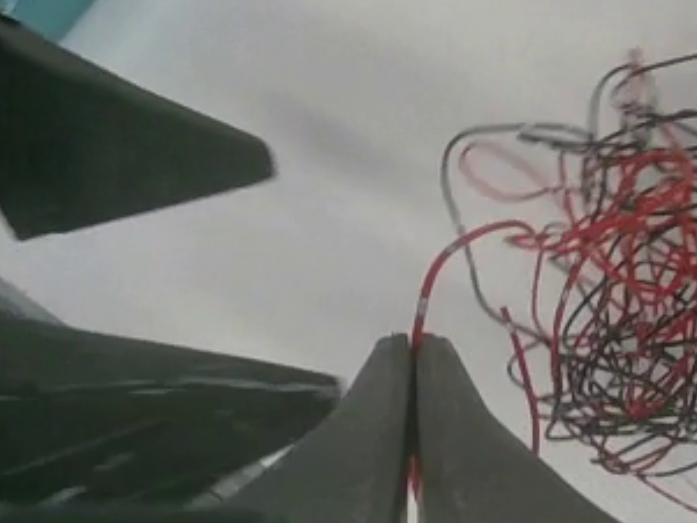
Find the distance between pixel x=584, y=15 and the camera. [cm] 34.4
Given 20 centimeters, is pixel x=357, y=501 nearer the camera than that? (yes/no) yes
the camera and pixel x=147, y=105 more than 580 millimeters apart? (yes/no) no
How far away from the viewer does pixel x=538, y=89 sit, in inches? 13.8
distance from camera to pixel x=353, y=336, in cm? 38.8
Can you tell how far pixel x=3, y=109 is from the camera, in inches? 9.3
